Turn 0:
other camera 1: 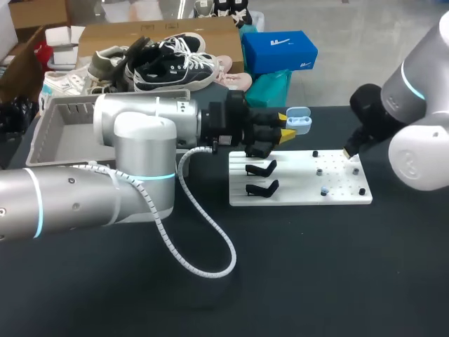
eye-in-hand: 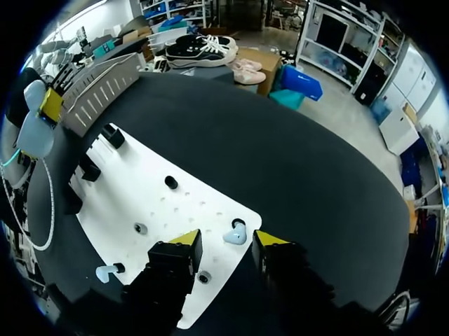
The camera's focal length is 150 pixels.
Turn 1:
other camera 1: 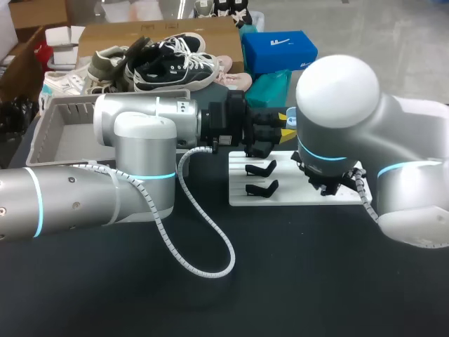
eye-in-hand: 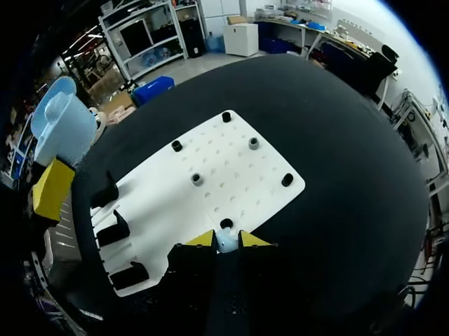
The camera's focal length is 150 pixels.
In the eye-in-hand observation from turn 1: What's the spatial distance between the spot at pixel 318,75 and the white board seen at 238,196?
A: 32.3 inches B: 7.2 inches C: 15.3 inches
C
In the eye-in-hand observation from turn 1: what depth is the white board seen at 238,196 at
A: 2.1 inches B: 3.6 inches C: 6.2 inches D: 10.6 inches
C
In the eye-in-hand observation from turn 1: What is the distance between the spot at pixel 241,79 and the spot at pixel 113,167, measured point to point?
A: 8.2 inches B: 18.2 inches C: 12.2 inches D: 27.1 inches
C
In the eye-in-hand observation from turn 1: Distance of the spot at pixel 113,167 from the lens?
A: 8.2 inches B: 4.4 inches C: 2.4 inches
A
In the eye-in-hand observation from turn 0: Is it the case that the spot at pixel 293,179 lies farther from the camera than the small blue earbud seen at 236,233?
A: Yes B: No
A
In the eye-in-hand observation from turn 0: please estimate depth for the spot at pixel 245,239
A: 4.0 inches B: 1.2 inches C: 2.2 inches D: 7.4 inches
A
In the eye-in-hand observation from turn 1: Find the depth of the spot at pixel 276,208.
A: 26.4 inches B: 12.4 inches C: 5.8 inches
C
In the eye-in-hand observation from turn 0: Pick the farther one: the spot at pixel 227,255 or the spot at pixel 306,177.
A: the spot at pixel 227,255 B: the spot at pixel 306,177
B
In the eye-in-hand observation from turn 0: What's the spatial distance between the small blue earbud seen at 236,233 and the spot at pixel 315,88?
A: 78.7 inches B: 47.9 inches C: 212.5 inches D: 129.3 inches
B
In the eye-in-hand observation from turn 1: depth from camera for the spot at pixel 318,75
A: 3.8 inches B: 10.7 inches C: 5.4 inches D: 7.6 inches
B
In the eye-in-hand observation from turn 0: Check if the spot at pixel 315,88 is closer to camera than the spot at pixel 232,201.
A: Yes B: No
B
